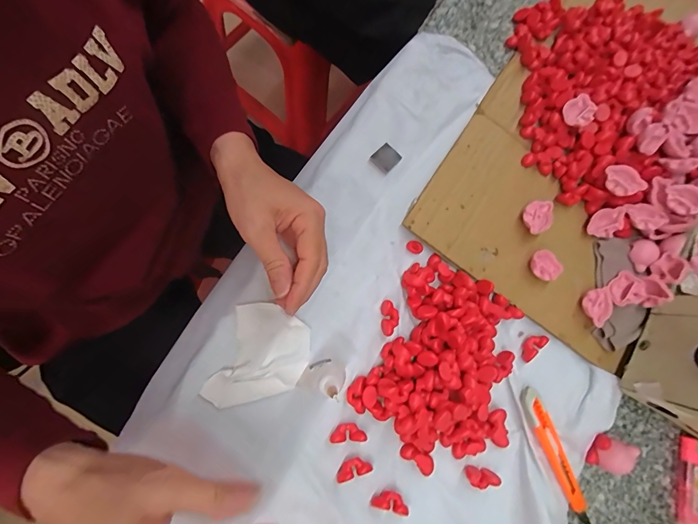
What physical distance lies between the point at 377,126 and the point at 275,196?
0.147 m

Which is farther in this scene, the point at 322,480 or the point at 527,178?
the point at 527,178

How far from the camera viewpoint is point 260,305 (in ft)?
1.058

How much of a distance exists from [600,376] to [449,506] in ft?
0.620

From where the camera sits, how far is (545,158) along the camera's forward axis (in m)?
0.371

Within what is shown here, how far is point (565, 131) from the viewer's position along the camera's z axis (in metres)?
0.363

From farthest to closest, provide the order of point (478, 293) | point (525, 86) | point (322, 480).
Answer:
point (525, 86) → point (478, 293) → point (322, 480)

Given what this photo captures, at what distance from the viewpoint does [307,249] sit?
0.269 metres

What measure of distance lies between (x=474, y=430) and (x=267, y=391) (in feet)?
0.605

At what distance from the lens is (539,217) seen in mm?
359

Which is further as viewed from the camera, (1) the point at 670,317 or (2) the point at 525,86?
(2) the point at 525,86

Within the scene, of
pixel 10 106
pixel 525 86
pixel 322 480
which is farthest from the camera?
pixel 525 86

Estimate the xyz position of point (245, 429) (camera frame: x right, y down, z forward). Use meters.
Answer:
(-0.089, 0.144, 0.317)

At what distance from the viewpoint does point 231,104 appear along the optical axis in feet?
1.100

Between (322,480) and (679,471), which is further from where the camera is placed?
(679,471)

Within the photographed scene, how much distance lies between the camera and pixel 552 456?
1.116 feet

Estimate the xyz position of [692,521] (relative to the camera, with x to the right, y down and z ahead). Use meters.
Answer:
(0.324, 0.244, 0.354)

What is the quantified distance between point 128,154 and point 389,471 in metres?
0.397

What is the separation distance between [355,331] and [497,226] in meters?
0.176

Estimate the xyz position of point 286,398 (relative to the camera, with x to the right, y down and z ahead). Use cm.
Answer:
(-5.6, 12.1, 32.8)

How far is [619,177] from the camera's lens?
0.349 meters

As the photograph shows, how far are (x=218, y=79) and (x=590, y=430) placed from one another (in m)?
0.481

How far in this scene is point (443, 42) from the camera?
0.387 metres
